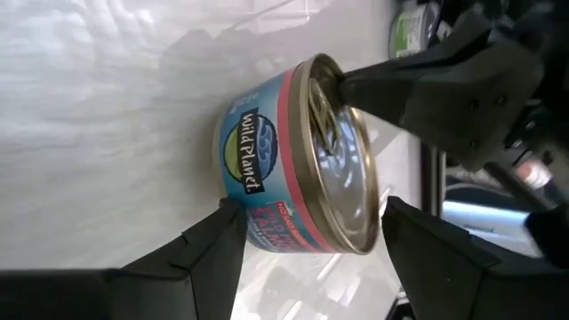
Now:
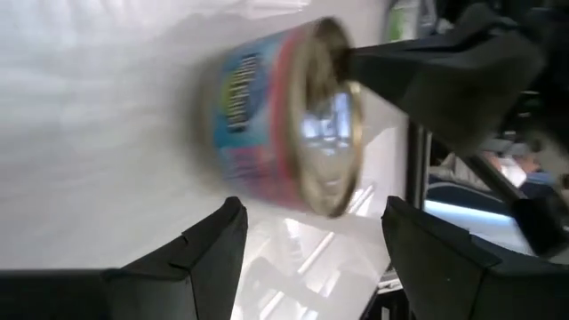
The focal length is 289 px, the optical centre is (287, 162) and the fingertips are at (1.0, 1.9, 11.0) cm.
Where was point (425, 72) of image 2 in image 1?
[419, 90]
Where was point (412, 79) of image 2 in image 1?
[407, 99]
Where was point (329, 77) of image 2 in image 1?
[327, 110]
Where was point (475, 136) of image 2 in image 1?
[481, 148]
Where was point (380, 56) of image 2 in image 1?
[372, 78]
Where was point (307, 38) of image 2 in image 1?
[303, 81]
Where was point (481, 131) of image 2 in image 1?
[487, 143]
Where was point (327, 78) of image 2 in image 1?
[327, 112]
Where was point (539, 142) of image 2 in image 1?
[548, 154]
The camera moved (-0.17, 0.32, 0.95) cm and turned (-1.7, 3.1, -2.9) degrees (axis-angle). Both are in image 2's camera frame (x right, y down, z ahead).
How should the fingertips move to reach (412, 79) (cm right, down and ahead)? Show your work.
Same point in image 1: (407, 99)
Lens distortion: too large to triangulate
Depth ≈ 14.5 cm
Right of the camera = (x - centre x) × depth / focal length = (412 - 287) × 14.5 / 289 = 6.3 cm
Down from the camera = (y - centre y) × depth / focal length = (79 - 162) × 14.5 / 289 = -4.2 cm
From the fingertips = (right, down, depth) - fingertips = (6.3, -4.2, 14.5) - (1.0, 1.9, 11.0) = (5.3, -6.1, 3.5) cm
Would closing now pinch that exact spot? no
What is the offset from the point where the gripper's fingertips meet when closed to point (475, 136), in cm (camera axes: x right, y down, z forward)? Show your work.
Same point in image 1: (481, 148)
Lens distortion: small, but the point shifts too little to triangulate reliably
Depth ≈ 14.5 cm
Right of the camera ≈ 9.6 cm
Down from the camera ≈ -1.3 cm
From the fingertips = (right, down, depth) - fingertips = (9.6, -1.3, 14.5) - (1.0, 1.9, 11.0) = (8.6, -3.2, 3.5) cm
Would closing now pinch that exact spot? no
